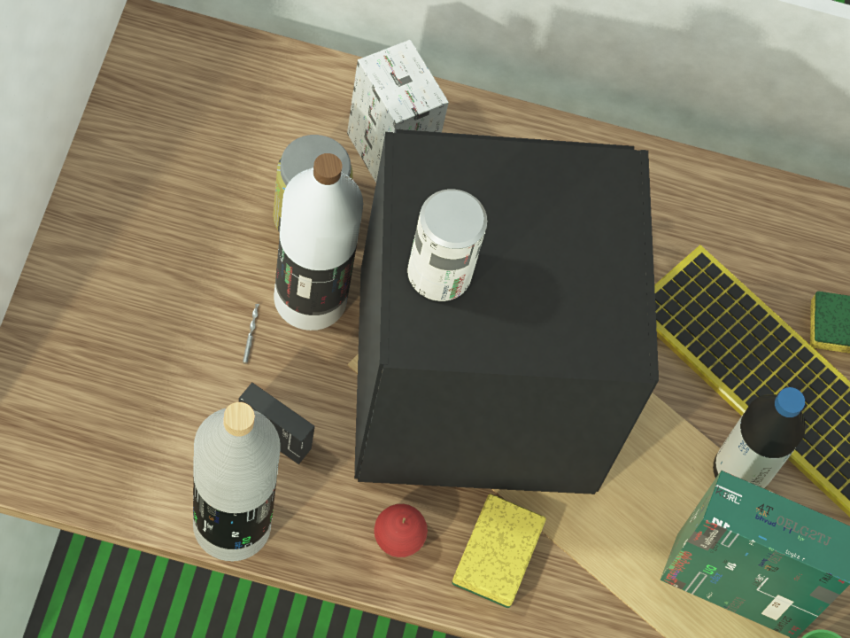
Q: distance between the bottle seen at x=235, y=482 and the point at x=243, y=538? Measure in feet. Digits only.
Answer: 0.5
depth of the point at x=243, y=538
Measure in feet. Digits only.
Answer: 6.8
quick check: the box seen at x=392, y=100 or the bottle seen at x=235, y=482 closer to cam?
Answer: bottle
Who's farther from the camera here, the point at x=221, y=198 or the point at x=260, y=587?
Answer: point at x=260, y=587
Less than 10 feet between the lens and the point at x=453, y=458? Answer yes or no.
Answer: yes
